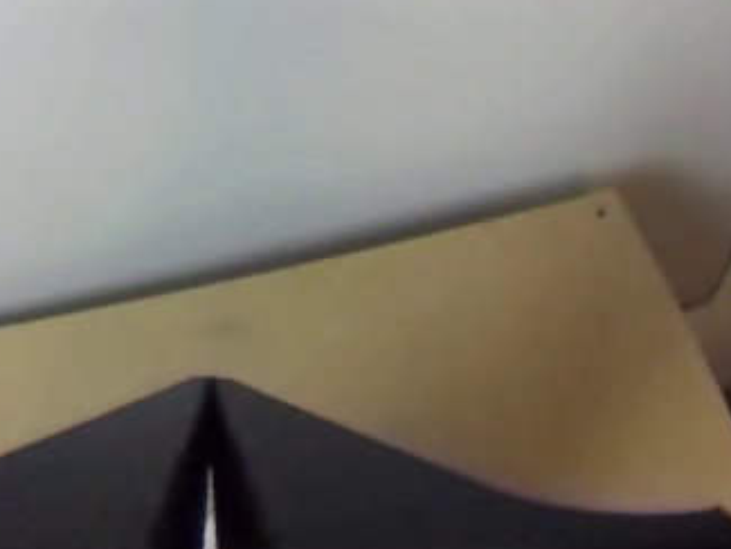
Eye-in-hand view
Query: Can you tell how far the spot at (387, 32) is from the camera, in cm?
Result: 47.9 cm
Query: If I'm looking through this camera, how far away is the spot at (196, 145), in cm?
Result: 50.5 cm
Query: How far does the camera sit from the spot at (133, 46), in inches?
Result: 16.9 in
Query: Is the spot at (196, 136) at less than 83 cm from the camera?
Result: Yes
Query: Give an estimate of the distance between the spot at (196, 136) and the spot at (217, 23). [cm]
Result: 8.9 cm
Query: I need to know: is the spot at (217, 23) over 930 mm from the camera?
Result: No
